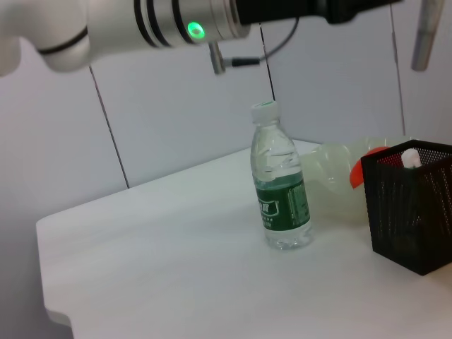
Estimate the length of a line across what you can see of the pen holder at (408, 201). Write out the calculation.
Actual span ≈ 13.3 cm
Edges: (406, 142), (406, 268)
Apparent span = 268 - 142 = 126 px
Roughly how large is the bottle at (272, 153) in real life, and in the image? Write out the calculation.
Actual span ≈ 18.0 cm
Edges: (263, 103), (291, 247)
Apparent span = √((291 - 263)² + (247 - 103)²) = 147 px
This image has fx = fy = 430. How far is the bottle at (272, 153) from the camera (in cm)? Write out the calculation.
Distance from the camera = focal length · actual span / apparent span = 430 · 18.0 / 147 = 52.7 cm
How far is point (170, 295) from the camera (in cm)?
49.3
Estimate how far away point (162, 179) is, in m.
0.966
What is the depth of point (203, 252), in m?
0.579
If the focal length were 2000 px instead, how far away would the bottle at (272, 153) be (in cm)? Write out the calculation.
Distance from the camera = focal length · actual span / apparent span = 2000 · 18.0 / 147 = 244.9 cm
